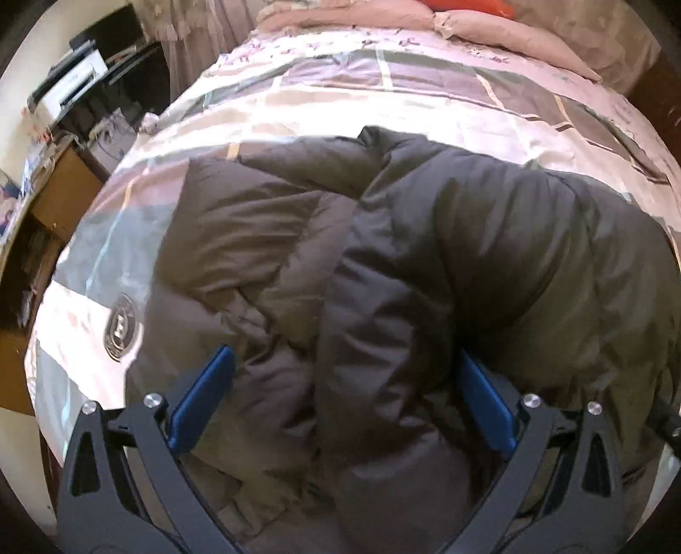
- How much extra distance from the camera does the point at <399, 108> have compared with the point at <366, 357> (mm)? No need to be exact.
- ~227 mm.
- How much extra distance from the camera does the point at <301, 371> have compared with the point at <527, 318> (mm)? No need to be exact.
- ~47 mm.
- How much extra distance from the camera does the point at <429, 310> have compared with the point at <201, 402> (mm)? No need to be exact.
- ~23 mm.
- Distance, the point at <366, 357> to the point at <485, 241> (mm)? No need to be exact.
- ~64 mm.
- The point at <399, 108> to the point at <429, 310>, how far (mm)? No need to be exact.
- ~343 mm.
